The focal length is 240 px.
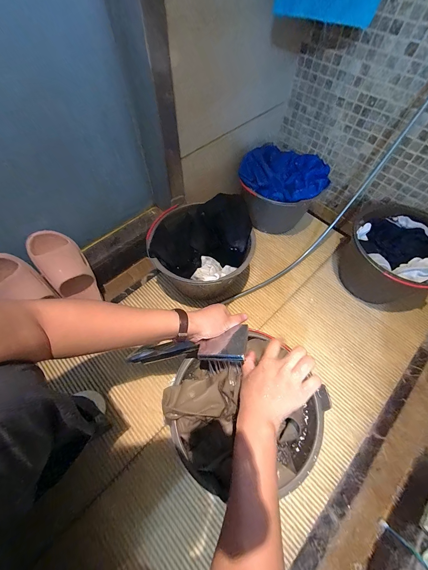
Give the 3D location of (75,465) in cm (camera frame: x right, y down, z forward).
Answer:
(-29.3, 38.2, 50.7)

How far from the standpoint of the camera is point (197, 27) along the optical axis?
42.3 cm

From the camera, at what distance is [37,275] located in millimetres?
534

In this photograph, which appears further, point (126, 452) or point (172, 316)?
point (126, 452)

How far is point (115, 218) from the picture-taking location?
0.69m

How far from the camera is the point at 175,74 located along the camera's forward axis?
0.45m

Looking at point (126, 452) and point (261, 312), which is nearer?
point (126, 452)

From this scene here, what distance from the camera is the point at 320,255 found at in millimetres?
798

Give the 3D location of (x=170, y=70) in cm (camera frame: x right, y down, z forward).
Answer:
(-8.0, -39.5, 44.0)

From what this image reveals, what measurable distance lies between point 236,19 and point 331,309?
71.1cm

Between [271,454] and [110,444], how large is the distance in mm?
409

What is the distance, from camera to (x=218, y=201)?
58.7 cm

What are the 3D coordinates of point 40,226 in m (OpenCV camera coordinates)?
(-0.426, -0.144, 0.590)

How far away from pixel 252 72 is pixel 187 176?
0.972 feet

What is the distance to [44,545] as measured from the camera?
1.421ft

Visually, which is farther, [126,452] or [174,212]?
[174,212]

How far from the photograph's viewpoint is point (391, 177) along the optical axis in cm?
69.8

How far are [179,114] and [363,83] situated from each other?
487mm

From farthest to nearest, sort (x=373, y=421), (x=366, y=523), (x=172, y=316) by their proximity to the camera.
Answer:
(x=373, y=421), (x=366, y=523), (x=172, y=316)

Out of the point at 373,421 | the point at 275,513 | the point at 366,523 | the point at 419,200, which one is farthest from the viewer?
the point at 419,200

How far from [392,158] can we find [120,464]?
102.8cm

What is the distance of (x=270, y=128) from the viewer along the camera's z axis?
2.558 feet

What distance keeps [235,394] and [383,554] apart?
414mm
